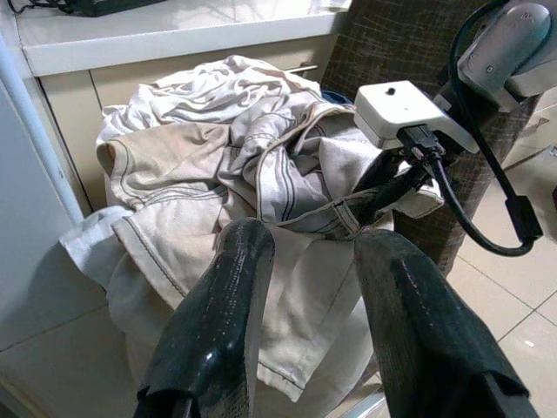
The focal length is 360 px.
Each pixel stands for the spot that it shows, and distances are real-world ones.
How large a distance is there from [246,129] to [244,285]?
37.6 centimetres

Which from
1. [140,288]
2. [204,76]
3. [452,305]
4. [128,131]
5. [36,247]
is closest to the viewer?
[452,305]

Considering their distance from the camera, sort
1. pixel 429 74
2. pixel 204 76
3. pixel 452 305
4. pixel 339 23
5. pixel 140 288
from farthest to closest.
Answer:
pixel 339 23
pixel 429 74
pixel 204 76
pixel 140 288
pixel 452 305

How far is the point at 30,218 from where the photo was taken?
0.994ft

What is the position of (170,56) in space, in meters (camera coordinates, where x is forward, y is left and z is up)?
(0.528, 0.169, 0.236)

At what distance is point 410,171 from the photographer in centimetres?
26.6

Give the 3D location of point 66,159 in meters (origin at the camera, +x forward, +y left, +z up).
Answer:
(0.512, 0.317, 0.077)

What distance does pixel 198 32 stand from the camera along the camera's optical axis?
533 millimetres

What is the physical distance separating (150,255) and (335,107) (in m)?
0.256

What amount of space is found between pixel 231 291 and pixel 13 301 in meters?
0.372

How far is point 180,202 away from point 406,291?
28.6 cm

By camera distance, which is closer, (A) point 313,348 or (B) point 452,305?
(B) point 452,305

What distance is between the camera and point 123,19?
55.4cm

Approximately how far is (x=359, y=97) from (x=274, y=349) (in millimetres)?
204

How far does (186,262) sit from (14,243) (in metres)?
0.169

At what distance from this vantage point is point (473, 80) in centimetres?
24.2

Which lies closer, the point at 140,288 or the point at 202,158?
the point at 140,288

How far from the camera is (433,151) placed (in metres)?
0.226

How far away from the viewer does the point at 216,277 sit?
2.76 inches

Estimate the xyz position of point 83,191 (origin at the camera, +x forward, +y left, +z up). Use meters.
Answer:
(0.557, 0.316, 0.033)

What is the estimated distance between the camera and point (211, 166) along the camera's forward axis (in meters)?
0.392

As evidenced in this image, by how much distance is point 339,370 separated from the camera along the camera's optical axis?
14.03 inches

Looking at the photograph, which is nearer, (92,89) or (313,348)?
(313,348)
